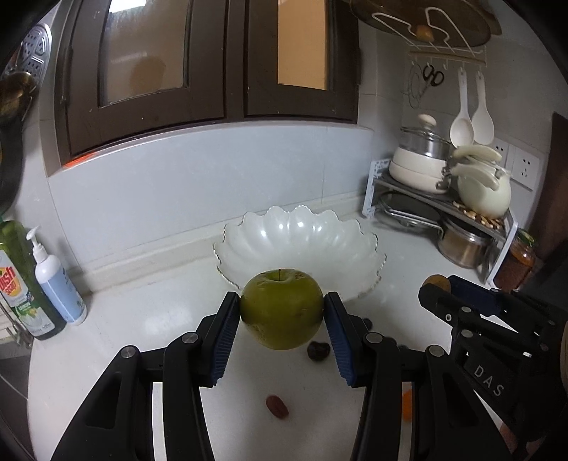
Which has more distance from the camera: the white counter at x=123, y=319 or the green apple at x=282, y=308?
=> the white counter
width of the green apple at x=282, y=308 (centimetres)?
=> about 4.4 centimetres
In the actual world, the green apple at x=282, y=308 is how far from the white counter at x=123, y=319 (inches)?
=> about 13.3 inches
